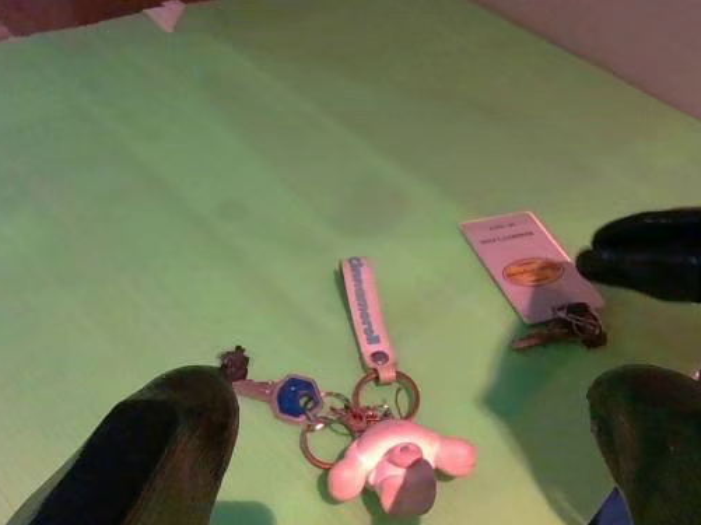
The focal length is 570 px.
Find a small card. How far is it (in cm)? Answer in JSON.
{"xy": [529, 265], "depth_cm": 32.6}
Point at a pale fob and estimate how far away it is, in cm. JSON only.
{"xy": [396, 457], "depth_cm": 21.1}
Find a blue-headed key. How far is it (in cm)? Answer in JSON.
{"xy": [293, 396], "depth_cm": 24.7}
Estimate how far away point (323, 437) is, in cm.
24.0
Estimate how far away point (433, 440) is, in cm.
22.0
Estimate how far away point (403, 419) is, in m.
0.227
